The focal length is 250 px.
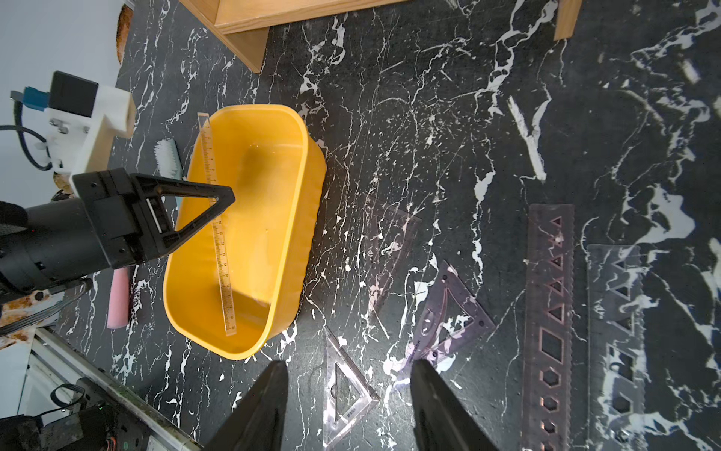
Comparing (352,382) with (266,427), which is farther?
(352,382)

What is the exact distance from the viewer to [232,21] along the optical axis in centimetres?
29.8

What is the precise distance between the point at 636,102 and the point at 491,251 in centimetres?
15.6

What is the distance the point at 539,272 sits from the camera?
21.3 cm

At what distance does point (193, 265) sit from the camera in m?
0.32

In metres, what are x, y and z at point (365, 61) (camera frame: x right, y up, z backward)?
(0.019, 0.190, -0.308)

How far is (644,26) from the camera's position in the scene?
20.7cm

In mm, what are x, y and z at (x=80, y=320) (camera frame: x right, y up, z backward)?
(-517, -165, -483)

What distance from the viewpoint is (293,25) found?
1.196 ft

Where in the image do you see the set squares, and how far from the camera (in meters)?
(448, 308), 0.237 meters

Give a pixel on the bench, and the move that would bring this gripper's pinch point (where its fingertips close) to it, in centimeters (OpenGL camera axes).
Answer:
(390, 117), offset (4.5, 16.7, -19.1)

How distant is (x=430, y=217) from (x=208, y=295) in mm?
294

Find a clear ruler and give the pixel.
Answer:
(217, 242)

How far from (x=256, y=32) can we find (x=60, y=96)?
0.820ft

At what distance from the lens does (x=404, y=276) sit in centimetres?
25.7

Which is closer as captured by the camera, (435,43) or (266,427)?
(266,427)

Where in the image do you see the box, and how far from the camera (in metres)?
(312,164), 0.258 metres

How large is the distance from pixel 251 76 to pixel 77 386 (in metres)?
0.56

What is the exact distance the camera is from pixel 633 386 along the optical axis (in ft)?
0.60

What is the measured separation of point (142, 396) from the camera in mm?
388

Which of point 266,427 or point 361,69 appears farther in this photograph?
point 361,69
